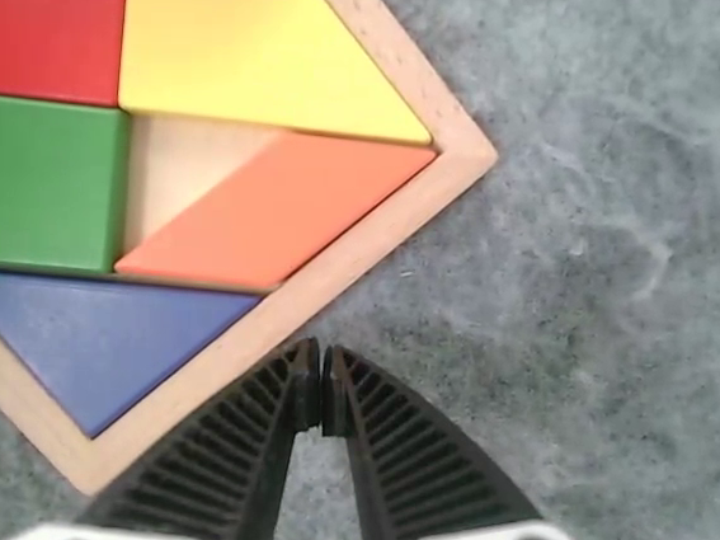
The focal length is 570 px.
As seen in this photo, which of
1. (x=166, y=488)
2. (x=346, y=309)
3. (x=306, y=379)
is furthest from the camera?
(x=346, y=309)

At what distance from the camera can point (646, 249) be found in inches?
5.64

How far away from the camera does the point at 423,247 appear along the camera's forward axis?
0.461 ft

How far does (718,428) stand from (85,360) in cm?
15.6

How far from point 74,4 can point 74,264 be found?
0.06 m

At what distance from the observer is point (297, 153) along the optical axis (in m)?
0.13

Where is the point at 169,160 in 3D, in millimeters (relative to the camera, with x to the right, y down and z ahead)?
(-44, -25, 133)

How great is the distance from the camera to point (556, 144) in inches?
5.52

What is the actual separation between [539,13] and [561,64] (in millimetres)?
13

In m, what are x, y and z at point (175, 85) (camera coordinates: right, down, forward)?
(-0.040, -0.040, 0.124)

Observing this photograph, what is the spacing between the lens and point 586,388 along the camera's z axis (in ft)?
0.47

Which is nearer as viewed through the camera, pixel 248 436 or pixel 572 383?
pixel 248 436

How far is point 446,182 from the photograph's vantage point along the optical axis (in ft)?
0.43

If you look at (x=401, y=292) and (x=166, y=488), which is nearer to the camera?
(x=166, y=488)

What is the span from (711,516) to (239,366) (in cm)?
12.8

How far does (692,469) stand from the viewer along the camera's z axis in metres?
0.15

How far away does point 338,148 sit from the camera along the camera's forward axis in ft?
0.42

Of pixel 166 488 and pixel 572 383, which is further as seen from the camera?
pixel 572 383

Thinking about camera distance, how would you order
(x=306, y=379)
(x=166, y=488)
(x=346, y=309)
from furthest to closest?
(x=346, y=309) → (x=306, y=379) → (x=166, y=488)

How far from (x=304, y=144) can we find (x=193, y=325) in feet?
0.16

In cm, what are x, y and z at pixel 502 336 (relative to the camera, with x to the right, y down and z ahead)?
(3.5, 1.6, 14.2)

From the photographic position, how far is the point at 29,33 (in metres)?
0.12

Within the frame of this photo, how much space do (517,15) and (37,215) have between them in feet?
0.39
